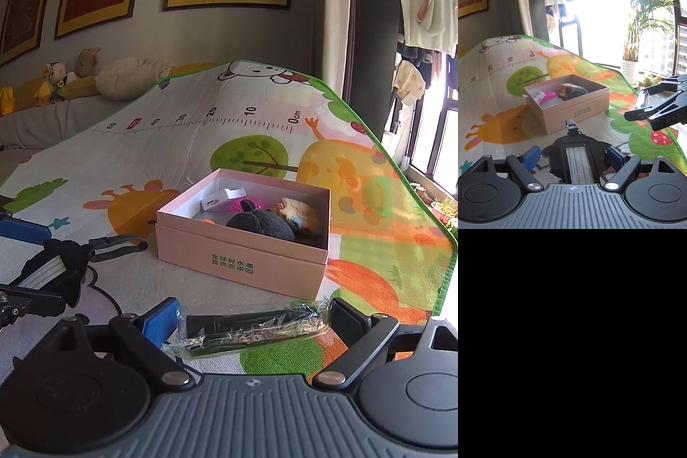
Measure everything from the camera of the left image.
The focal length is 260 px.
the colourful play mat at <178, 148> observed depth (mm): 596
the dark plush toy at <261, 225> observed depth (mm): 284
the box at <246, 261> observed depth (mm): 283
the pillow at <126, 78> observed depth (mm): 1046
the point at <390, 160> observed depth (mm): 483
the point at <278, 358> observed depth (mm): 214
